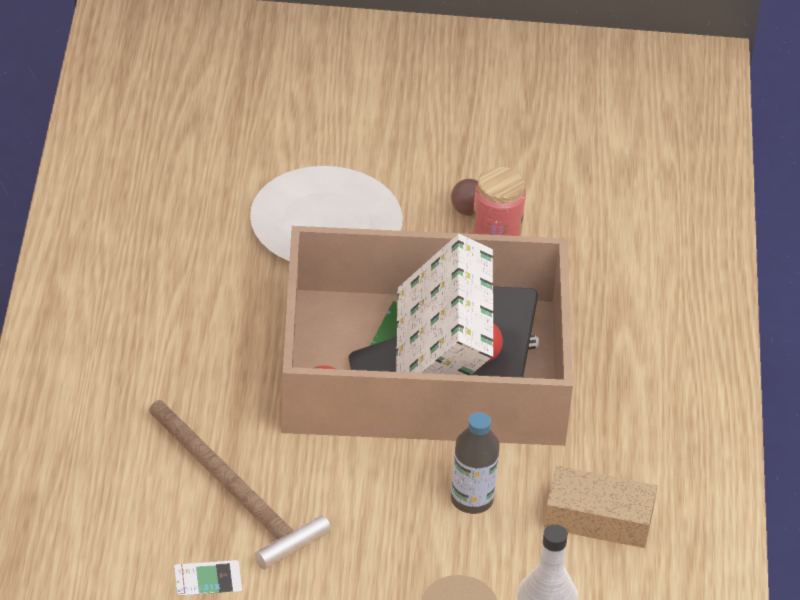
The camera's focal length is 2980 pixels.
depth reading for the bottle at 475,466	4.02 m
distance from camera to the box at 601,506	4.05 m
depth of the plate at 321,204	4.52 m
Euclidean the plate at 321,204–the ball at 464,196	0.22 m
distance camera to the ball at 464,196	4.49 m
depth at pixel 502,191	4.37 m
